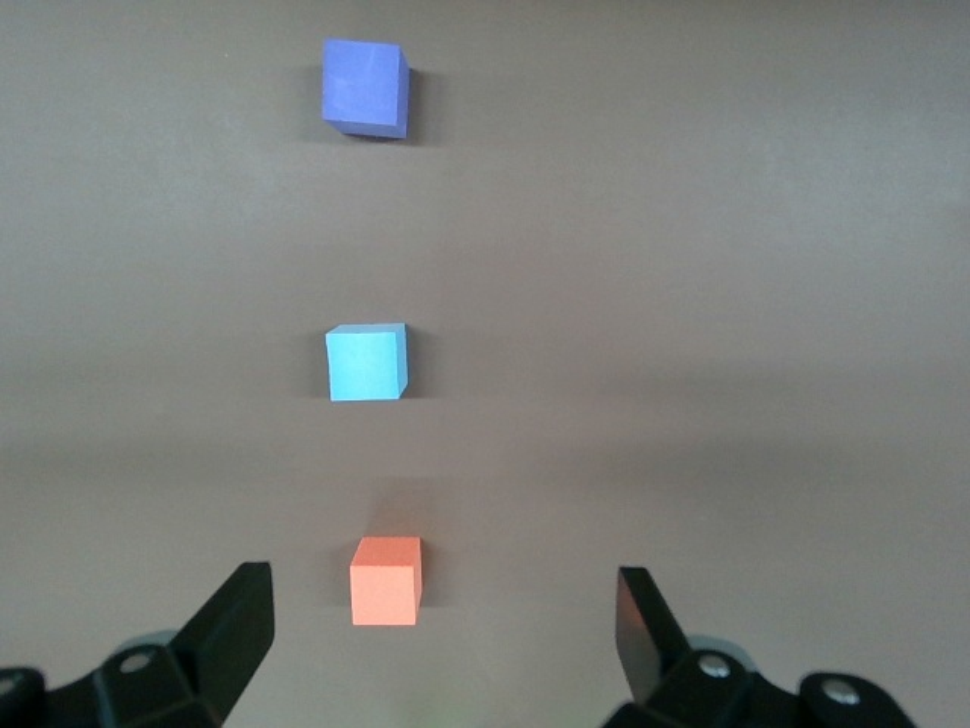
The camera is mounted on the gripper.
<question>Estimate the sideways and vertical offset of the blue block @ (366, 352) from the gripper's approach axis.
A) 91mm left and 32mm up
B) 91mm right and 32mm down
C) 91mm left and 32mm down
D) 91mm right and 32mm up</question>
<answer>A) 91mm left and 32mm up</answer>
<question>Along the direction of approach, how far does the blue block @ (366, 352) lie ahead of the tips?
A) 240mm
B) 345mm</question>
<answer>B) 345mm</answer>
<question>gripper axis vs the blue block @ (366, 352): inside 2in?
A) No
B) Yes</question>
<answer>A) No</answer>
